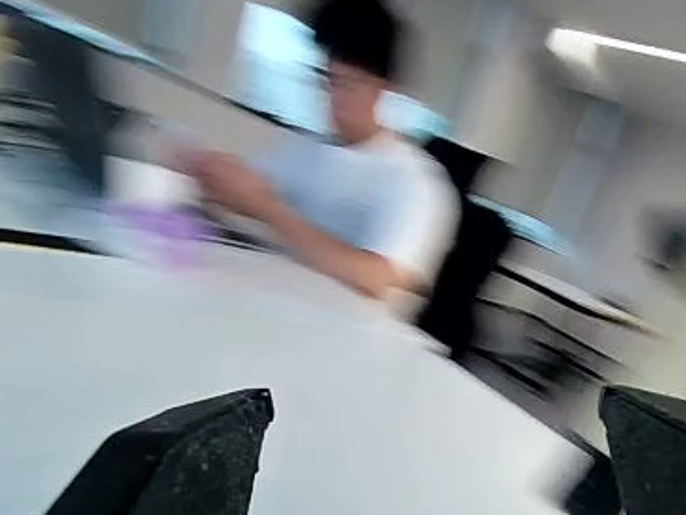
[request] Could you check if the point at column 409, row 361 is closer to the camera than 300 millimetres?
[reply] nope
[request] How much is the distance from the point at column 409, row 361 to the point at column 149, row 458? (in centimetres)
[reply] 73.2 centimetres
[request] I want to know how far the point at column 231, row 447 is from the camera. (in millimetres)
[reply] 86 millimetres
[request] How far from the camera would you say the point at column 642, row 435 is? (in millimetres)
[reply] 75 millimetres
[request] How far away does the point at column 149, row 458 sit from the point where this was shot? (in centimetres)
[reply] 6.6 centimetres
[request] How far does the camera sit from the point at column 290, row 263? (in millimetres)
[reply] 1123 millimetres
